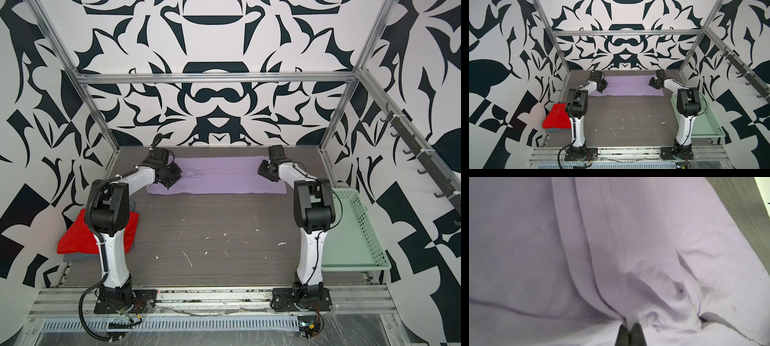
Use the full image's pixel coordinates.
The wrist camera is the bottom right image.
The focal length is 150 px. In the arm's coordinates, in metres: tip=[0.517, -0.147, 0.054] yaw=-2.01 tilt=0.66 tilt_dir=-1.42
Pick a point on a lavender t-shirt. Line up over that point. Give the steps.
Lavender t-shirt: at (498, 209)
Where the gripper would land: (606, 313)
Error right in the image: about -0.058 m
Error up in the image: about 0.070 m
Image right, in the arm's axes = (cos(yaw), sin(yaw)) = (cos(-2.01), sin(-2.01)) = (-0.425, -0.905)
Image up, in the arm's axes = (-sin(yaw), cos(yaw)) = (0.905, -0.425)
Move = error right * image right + error up * image up = -0.058 * (-0.425, -0.905) + 0.070 * (0.905, -0.425) = (0.088, 0.023) m
Target = tip + move = (0.517, -0.147) + (0.088, 0.023) = (0.605, -0.124) m
Distance to move = sqrt(0.088^2 + 0.023^2) = 0.091 m
Lined up to begin with (within 0.02 m)? 0.091 >= 0.02, so no
